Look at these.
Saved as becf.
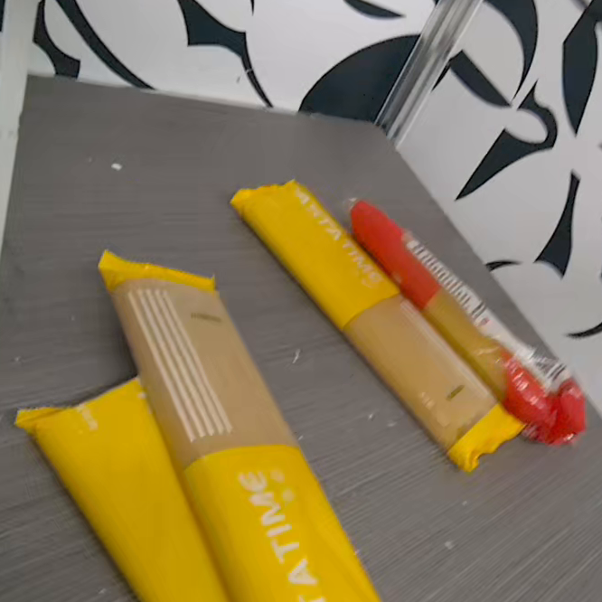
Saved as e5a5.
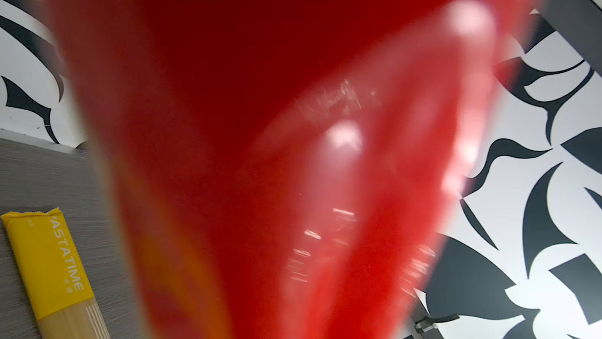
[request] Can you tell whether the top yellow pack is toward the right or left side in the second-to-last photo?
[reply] right
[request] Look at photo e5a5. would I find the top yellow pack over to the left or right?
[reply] left
